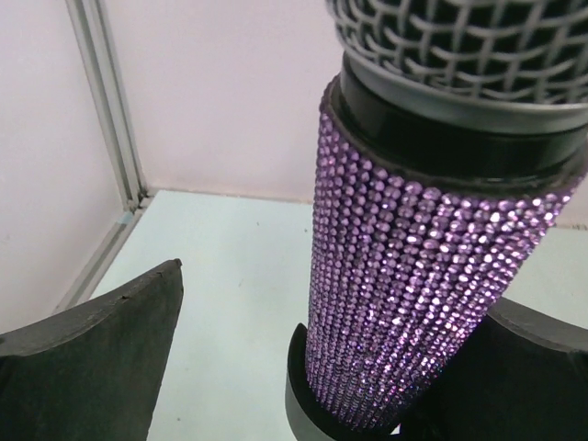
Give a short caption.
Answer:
Sparkly purple microphone near a robot gripper
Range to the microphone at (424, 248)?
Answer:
0.060 m.
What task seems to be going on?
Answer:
The robot seems to be picking up or placing a microphone.
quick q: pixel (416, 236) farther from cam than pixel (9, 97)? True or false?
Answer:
False.
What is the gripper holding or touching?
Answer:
It seems to be holding a microphone with a sparkly purple body.
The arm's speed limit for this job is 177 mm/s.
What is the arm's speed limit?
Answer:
The arm's speed limit is 177 mm/s.
